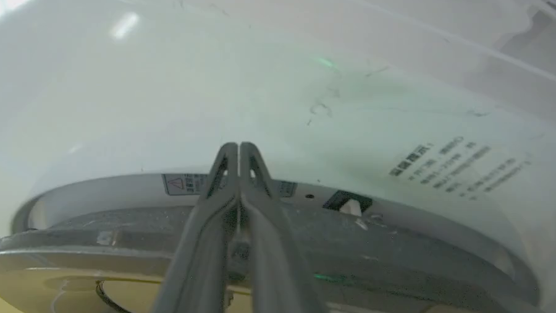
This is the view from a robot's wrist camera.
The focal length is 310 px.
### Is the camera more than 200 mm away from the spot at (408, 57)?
Nope.

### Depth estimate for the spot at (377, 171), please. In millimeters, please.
139 mm.

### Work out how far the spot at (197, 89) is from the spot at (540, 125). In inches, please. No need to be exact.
5 in.

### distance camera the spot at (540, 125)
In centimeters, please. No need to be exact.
12 cm.

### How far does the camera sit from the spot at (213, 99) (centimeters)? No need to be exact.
11 cm.

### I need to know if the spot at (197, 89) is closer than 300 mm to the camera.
Yep.

